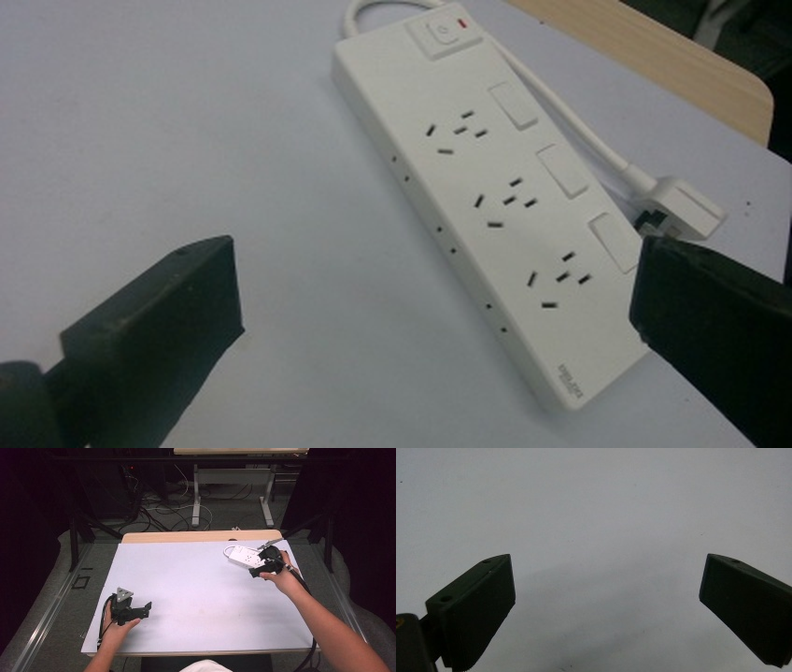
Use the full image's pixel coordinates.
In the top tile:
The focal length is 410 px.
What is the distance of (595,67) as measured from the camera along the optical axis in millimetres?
272

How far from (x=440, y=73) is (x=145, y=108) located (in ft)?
0.516

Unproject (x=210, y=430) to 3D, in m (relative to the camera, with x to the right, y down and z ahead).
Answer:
(-0.077, 0.086, 0.168)

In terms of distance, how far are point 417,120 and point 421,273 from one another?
78 mm

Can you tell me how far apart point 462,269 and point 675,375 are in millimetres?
126

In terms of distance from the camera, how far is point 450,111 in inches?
8.38

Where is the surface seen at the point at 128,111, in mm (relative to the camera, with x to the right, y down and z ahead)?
(-139, -59, 210)

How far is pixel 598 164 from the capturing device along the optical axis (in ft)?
0.790

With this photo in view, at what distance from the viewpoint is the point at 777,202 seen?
259 millimetres

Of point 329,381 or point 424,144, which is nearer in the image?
point 329,381

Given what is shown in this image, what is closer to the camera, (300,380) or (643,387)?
(300,380)

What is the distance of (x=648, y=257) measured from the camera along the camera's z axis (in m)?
0.085

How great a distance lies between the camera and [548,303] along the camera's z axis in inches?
7.26

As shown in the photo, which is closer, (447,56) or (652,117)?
(447,56)

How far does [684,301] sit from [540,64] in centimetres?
22.6

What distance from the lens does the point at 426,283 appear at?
0.204m

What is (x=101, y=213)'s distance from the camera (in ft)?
0.624

